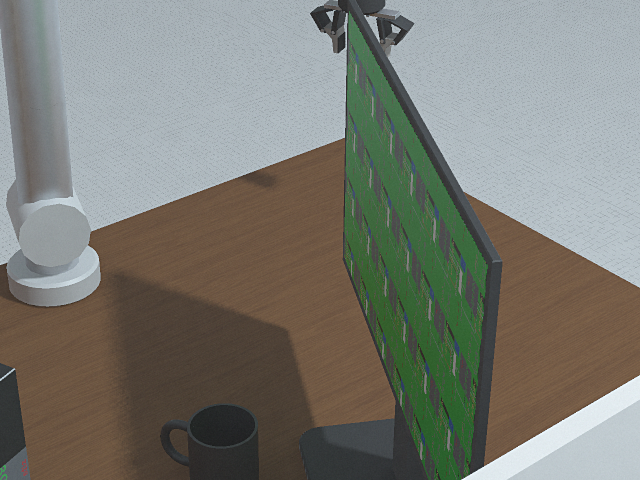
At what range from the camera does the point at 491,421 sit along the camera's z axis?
59.55 inches

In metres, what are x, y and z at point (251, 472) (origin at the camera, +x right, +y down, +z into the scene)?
(-0.070, 0.239, 1.381)

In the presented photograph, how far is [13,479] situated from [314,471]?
31.6 centimetres

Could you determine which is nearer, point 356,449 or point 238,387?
point 356,449

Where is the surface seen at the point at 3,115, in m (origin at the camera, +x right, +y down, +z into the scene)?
(-0.963, -0.379, 4.093)

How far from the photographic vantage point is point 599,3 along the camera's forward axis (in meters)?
4.918

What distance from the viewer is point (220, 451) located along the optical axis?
4.417ft

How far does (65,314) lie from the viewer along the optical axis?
168.7cm

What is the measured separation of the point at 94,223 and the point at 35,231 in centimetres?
192.1

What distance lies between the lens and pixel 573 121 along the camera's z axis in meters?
4.087

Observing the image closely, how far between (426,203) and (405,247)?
0.101m

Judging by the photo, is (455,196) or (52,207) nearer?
(455,196)

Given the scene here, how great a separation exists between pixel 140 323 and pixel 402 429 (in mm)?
445

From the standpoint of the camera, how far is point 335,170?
2.016 meters

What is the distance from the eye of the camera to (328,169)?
6.621 feet

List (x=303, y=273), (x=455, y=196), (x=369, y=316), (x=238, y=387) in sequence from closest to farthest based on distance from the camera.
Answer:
1. (x=455, y=196)
2. (x=369, y=316)
3. (x=238, y=387)
4. (x=303, y=273)

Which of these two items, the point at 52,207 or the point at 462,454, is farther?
the point at 52,207

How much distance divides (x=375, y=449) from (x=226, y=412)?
17.1cm

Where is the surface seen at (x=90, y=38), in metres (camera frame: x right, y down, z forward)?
(-0.785, -0.690, 4.606)

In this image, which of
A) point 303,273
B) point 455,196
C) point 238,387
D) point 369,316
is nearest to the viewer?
point 455,196

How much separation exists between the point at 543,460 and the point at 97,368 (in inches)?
29.36

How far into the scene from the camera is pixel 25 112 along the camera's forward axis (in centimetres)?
158.3

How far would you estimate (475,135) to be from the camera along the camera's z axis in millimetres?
4002
